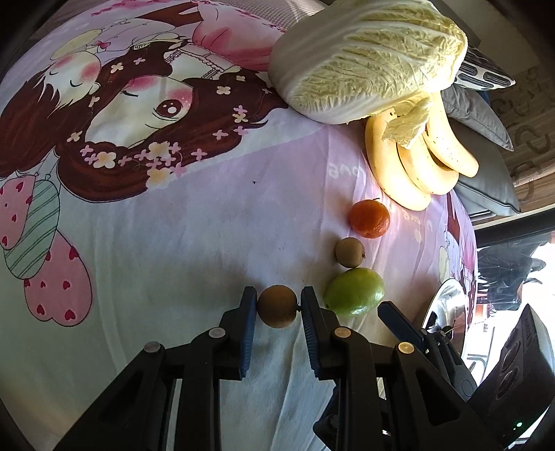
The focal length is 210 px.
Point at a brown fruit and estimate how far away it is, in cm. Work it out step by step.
Location: (277, 305)
Edges: (278, 284), (278, 328)
Apparent span = 328 - 284 = 44 px
Real span ≈ 2.6 cm
Depth = focal length × real span / apparent span = 210 × 2.6 / 44 = 12.4 cm
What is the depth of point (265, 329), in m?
0.134
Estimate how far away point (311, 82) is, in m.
0.133
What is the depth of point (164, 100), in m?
0.125
